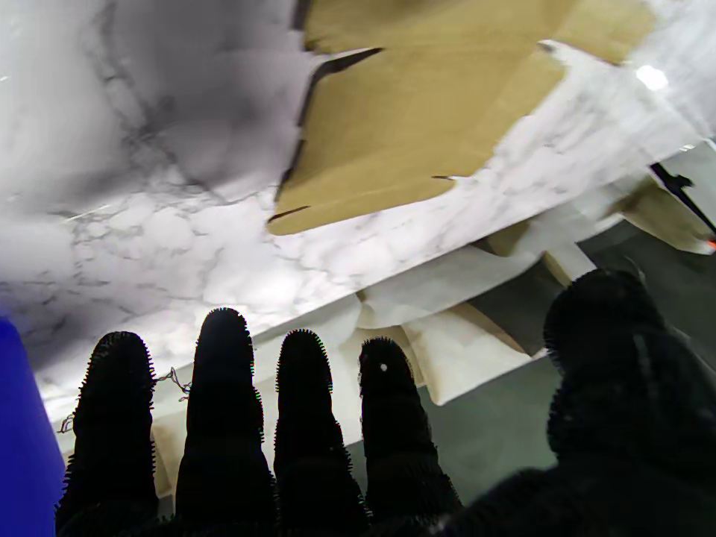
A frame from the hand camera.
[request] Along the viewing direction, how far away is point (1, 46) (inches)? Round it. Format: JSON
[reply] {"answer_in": 4}
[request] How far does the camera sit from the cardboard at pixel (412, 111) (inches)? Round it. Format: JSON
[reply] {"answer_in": 8}
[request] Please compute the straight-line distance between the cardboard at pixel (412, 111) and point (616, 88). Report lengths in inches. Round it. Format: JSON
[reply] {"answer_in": 8}
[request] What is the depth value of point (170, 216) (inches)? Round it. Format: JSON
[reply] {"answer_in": 7}
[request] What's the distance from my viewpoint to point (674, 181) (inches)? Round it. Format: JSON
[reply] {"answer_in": 41}
